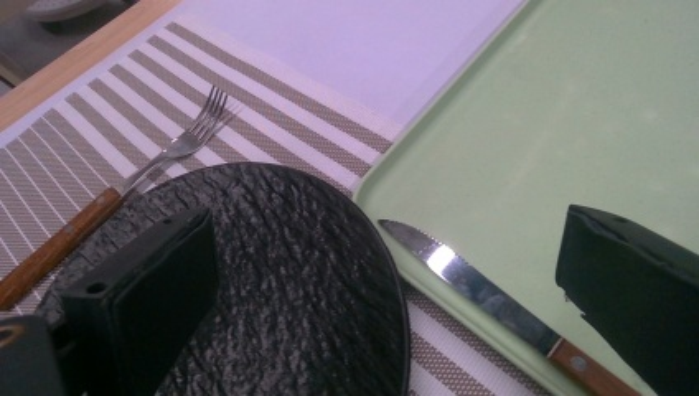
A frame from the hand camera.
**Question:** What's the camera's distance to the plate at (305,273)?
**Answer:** Measured from the camera, the plate at (305,273) is 0.197 meters away.

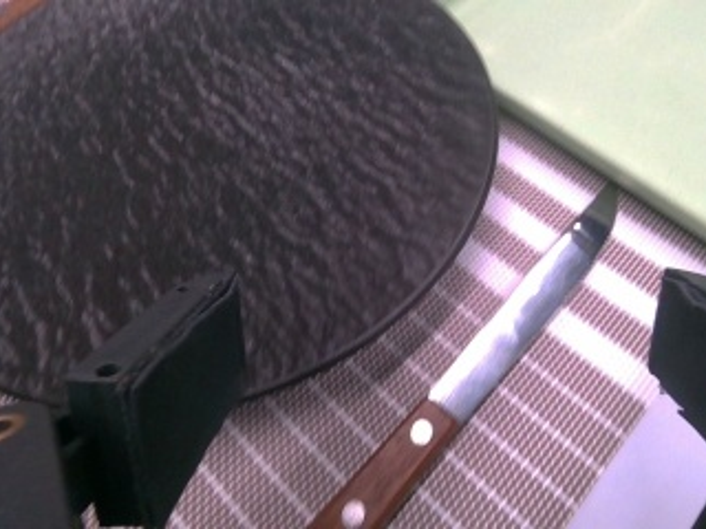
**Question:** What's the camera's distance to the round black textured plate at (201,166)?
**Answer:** Measured from the camera, the round black textured plate at (201,166) is 0.183 meters away.

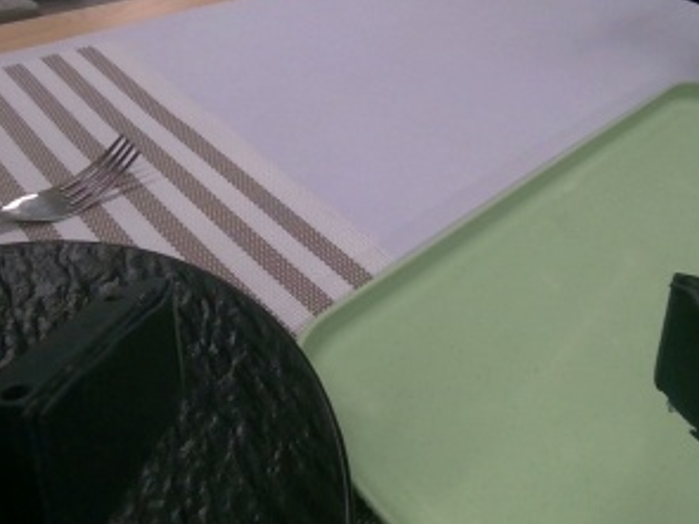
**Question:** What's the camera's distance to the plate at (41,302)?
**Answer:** Measured from the camera, the plate at (41,302) is 0.187 meters away.

